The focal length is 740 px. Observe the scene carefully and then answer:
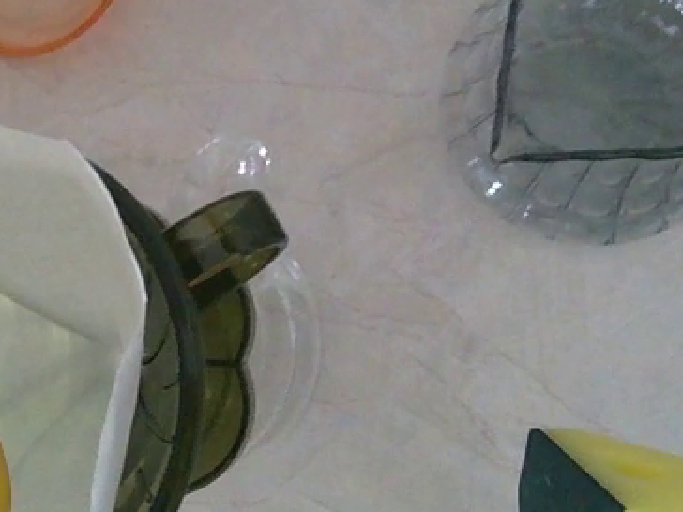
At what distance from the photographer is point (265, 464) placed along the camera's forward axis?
0.31m

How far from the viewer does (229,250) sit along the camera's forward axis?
6.04 inches

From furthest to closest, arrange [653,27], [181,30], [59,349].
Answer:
1. [181,30]
2. [653,27]
3. [59,349]

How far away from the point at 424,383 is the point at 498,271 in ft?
0.18

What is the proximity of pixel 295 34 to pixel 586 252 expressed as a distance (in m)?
0.15

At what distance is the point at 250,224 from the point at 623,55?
210 millimetres

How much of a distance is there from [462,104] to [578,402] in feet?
0.41

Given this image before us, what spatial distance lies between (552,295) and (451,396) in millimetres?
56

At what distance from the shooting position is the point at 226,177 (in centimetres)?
32.0

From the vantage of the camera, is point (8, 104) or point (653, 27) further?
point (8, 104)

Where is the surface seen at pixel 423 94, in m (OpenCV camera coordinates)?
(0.034, -0.069, 0.313)

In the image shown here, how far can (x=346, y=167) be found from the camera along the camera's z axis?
1.033ft

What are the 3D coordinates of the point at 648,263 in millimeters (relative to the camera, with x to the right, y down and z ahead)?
(117, 2, 300)

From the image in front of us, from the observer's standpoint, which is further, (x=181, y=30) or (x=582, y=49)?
(x=181, y=30)

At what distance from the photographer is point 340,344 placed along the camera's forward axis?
31.0 centimetres

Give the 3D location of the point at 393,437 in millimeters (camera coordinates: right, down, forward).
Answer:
(20, 72, 305)

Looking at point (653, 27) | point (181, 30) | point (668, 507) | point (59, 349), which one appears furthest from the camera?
point (181, 30)

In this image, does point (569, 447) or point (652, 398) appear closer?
point (569, 447)

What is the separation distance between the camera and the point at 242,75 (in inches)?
12.68

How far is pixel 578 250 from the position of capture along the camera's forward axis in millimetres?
303

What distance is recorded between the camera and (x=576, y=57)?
30.5 centimetres

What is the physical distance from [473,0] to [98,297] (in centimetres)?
23.5

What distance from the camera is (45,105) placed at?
1.087 ft
